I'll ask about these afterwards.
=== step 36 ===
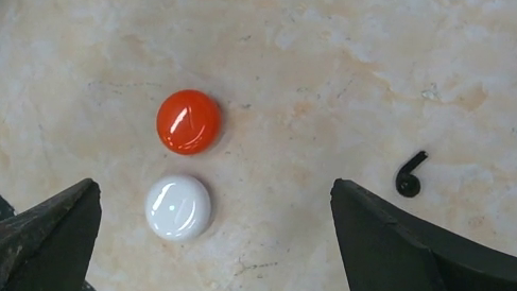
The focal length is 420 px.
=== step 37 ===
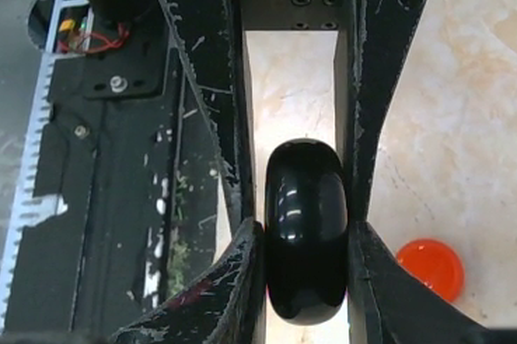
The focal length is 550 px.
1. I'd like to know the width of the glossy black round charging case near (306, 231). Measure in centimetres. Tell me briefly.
That'd be about 1.9 centimeters.
